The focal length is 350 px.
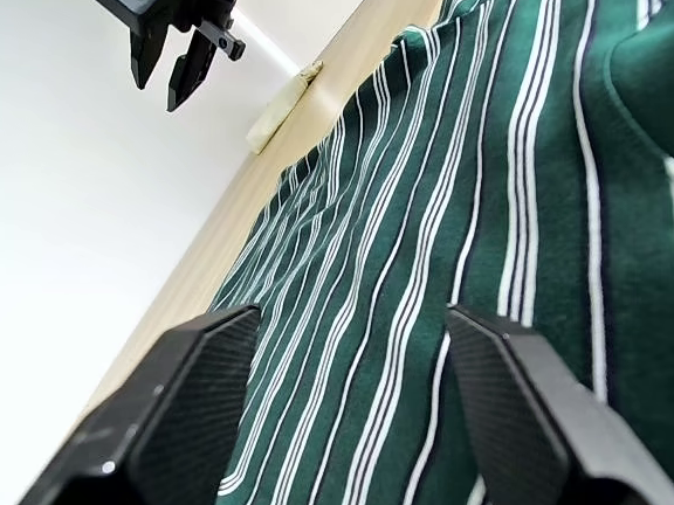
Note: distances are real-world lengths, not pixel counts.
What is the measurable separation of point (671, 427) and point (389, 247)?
0.392 ft

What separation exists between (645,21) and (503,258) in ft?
0.31

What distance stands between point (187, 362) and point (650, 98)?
0.432 ft

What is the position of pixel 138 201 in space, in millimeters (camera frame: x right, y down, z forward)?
(-379, -96, 696)

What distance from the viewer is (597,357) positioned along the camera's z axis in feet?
0.26

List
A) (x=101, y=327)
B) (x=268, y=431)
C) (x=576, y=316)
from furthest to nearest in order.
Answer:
(x=101, y=327) → (x=268, y=431) → (x=576, y=316)

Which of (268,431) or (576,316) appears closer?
(576,316)

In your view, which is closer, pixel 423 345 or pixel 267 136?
pixel 423 345

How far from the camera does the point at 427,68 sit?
0.25 meters

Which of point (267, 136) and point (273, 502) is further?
point (267, 136)

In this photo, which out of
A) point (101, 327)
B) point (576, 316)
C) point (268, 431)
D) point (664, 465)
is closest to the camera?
point (664, 465)

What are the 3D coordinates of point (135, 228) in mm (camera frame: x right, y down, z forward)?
(-380, -44, 683)

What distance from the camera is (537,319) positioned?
9.6 centimetres

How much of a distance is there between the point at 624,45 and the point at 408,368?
12.3cm

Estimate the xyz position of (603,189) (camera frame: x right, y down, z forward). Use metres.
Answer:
(0.074, -0.017, 0.097)

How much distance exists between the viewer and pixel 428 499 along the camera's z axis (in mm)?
96

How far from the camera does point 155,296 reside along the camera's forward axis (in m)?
0.68

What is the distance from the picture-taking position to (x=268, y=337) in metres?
0.24

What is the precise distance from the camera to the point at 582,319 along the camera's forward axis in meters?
0.09

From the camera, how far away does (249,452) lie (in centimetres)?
18.0

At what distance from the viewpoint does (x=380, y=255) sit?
0.17 meters

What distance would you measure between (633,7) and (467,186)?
8.2 cm

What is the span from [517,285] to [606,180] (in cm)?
3.7
